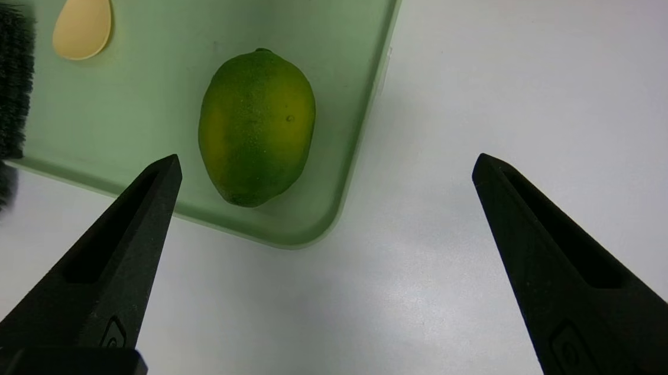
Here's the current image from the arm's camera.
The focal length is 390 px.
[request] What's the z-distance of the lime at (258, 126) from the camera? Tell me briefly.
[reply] Around 18.5 cm.
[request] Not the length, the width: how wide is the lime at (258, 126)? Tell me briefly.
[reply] Around 5.8 cm, I'd say.
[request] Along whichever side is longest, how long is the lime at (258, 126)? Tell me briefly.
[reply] Maybe 8.2 cm.
